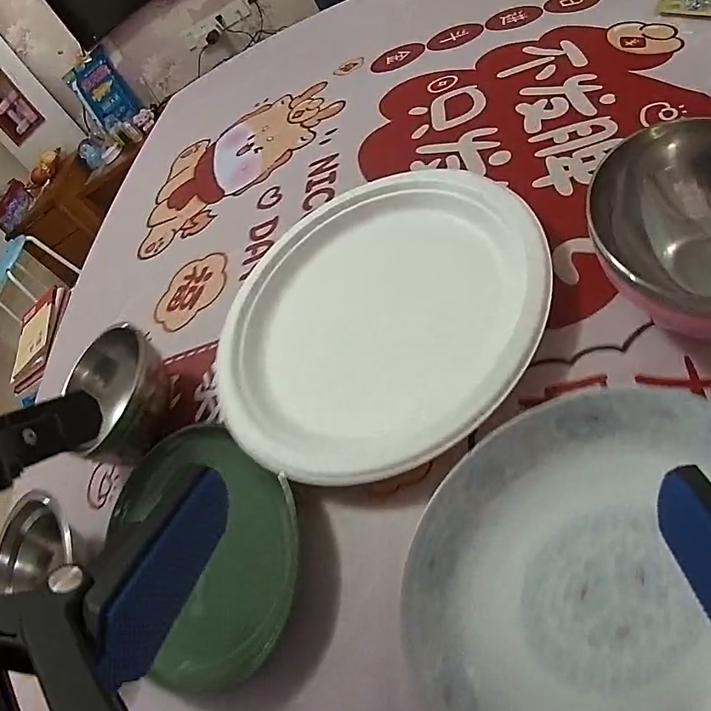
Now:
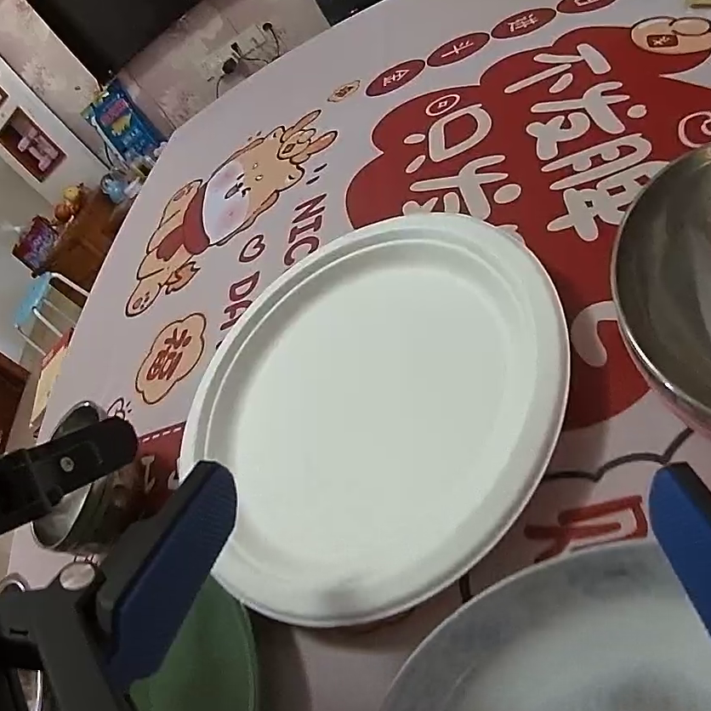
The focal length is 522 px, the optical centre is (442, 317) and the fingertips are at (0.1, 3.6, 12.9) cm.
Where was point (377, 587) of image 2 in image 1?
[396, 449]
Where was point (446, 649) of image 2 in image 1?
[464, 485]
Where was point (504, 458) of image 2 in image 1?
[501, 346]
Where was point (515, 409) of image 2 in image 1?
[510, 312]
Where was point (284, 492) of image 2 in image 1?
[313, 386]
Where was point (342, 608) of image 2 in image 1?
[368, 467]
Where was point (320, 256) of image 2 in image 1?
[339, 202]
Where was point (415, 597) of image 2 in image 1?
[430, 452]
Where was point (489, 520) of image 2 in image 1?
[488, 394]
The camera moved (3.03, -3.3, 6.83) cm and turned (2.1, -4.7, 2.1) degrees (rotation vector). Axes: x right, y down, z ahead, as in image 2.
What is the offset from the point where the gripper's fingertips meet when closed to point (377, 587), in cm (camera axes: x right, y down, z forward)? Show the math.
Same point in image 1: (396, 449)
Lens distortion: too large to triangulate
Depth ≈ 18.7 cm
Right of the camera ≈ -2.6 cm
Down from the camera ≈ 10.7 cm
Offset = (right, down, depth) − fingertips = (-2.6, 10.7, 18.7) − (0.1, 3.6, 12.9) = (-2.7, 7.1, 5.8) cm
Between the fingers? no
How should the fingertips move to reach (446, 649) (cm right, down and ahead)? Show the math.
Same point in image 1: (464, 485)
Lens distortion: too large to triangulate
Depth ≈ 15.3 cm
Right of the camera ≈ 0.1 cm
Down from the camera ≈ 11.4 cm
Offset = (right, down, depth) − fingertips = (0.1, 11.4, 15.3) − (0.1, 3.6, 12.9) = (0.0, 7.8, 2.4) cm
Between the fingers? no
